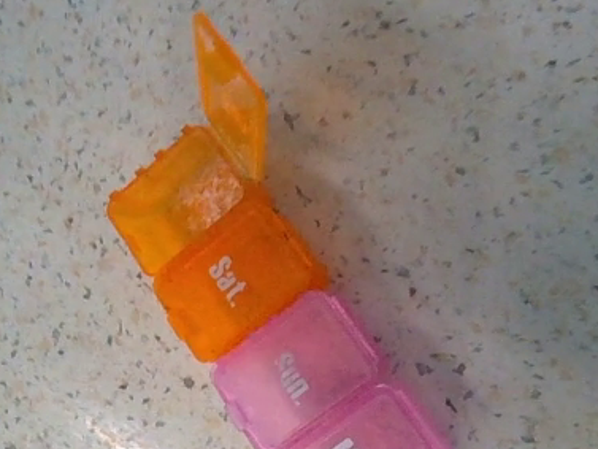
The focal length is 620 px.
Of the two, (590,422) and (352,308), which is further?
(352,308)

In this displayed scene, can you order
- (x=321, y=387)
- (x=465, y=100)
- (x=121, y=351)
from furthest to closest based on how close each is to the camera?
(x=121, y=351)
(x=465, y=100)
(x=321, y=387)

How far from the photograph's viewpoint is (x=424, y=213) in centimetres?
17.2

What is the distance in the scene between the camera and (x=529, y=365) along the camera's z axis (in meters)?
0.158

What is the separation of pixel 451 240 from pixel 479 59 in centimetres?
5.1

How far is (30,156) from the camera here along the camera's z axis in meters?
0.217

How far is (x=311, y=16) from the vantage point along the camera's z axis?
0.624 feet

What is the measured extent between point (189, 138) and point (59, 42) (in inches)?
3.18

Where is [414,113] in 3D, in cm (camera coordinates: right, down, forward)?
(3.3, -3.1, 17.6)

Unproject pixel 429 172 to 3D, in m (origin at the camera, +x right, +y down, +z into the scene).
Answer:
(0.036, -0.014, 0.173)

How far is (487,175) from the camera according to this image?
0.550ft

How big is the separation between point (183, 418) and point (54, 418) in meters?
0.047

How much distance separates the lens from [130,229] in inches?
6.86

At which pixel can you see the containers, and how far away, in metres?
[283, 362], 0.155 metres

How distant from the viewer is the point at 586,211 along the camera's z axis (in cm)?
15.9

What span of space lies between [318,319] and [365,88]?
0.070 metres

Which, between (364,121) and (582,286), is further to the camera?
(364,121)

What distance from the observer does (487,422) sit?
0.159m
